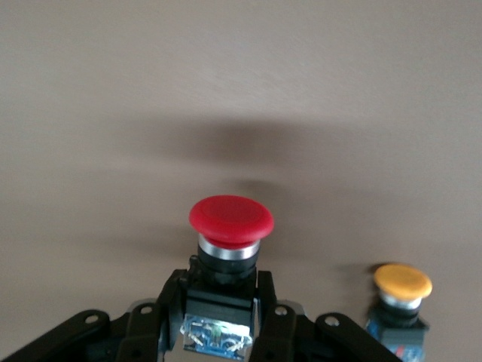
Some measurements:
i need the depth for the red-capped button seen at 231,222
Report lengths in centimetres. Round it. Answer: Roughly 13 cm from the viewpoint.
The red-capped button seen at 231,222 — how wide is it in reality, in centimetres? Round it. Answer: Maybe 4 cm.
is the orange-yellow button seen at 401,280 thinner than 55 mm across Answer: yes
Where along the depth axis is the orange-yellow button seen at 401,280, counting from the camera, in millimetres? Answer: Looks like 223 mm.
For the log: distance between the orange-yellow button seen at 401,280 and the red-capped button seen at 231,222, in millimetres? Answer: Around 170 mm, point to point.
